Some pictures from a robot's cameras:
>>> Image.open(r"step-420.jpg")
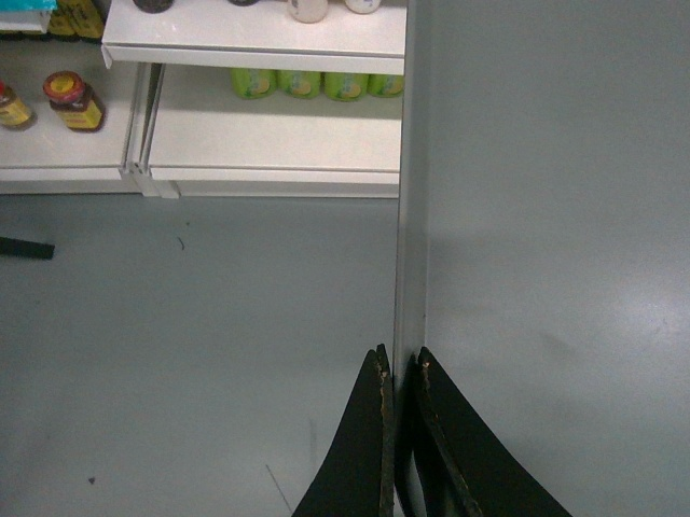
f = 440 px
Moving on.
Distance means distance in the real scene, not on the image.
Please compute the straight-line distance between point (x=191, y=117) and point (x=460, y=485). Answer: Looks like 100.9 cm.
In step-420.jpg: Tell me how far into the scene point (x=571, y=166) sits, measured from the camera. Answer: It's roughly 11.6 cm from the lens.
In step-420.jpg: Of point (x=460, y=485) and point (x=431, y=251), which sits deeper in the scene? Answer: Point (x=431, y=251) sits farther back.
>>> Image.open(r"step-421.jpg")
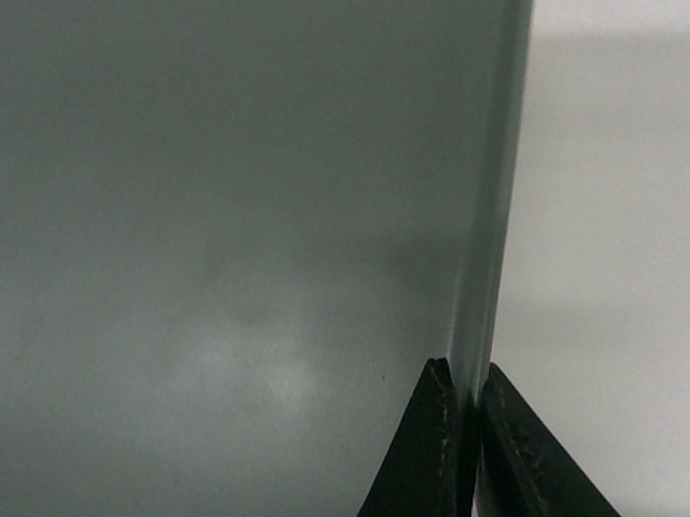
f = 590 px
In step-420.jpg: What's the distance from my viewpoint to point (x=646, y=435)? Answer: 10.6 cm, roughly.
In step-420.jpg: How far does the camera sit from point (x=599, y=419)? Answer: Its depth is about 10.2 cm.
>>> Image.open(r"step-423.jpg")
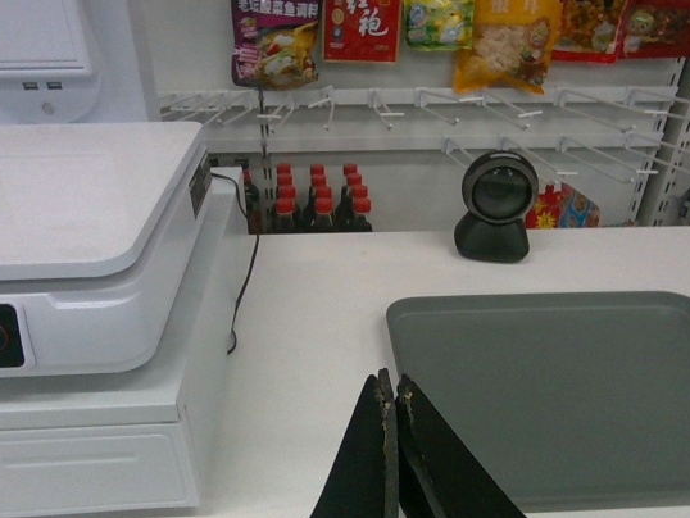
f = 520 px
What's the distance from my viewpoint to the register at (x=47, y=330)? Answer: Somewhere near 26.8 cm.
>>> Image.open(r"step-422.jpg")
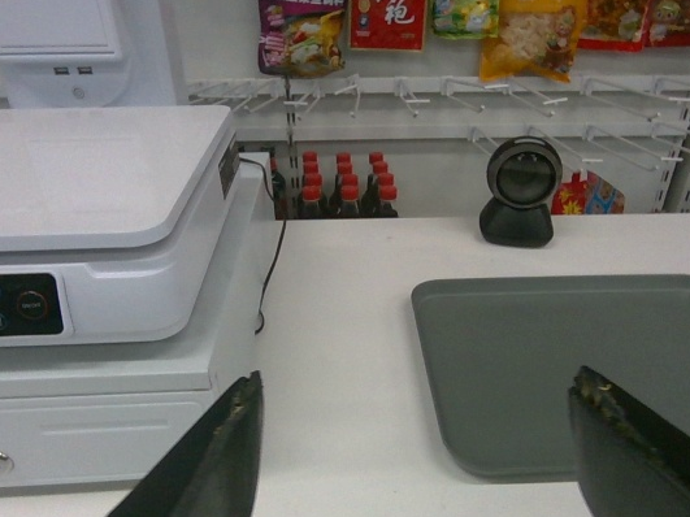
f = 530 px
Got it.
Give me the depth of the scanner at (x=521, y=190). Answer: I'd say 65.5 cm.
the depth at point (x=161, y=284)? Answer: Close to 30.0 cm.
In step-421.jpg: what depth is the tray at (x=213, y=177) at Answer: Somewhere near 13.5 cm.
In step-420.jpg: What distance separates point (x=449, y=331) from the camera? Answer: Depth: 10.8 cm.
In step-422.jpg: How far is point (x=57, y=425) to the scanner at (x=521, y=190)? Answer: I'd say 55.2 cm.
